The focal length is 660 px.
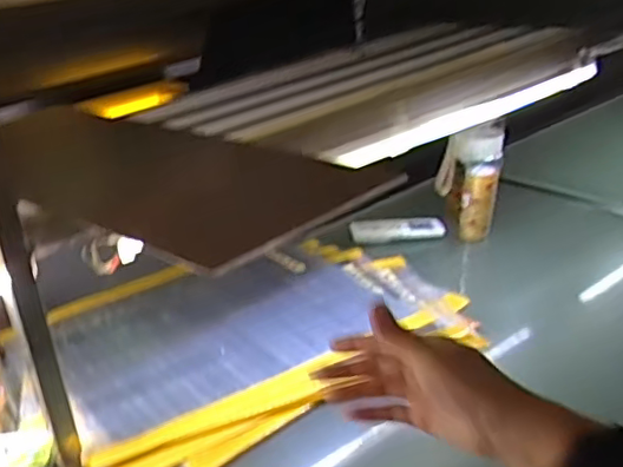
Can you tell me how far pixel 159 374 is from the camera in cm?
90.2

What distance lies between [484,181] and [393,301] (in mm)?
272

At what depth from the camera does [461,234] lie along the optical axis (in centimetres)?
125.5

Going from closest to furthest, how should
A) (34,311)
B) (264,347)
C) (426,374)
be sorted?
(426,374)
(34,311)
(264,347)

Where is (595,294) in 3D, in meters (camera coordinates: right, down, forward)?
(0.608, 0.148, 1.626)

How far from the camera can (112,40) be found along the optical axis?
1.662 meters

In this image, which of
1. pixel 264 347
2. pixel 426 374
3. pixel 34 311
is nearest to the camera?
pixel 426 374

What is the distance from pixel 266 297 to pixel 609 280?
86.7 centimetres

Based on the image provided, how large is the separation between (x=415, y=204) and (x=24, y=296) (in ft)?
2.804

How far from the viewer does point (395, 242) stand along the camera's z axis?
1.273 metres

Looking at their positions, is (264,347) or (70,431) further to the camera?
(264,347)

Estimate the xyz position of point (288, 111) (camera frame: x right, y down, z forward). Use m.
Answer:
(-0.034, -0.146, 0.866)

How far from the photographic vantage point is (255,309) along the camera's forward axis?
1.055 meters

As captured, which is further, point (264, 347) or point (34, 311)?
point (264, 347)

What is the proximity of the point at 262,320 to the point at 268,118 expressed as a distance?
1.035 feet

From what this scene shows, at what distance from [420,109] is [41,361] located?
560 mm

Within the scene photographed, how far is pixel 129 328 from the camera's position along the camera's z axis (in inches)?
39.18

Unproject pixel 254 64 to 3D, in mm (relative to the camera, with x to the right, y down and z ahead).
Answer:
(-141, -375, 1601)

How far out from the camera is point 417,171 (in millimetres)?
1301

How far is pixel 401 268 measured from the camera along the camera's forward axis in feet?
3.729

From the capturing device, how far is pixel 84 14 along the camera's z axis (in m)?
1.628

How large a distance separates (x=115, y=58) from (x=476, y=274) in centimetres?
107.5
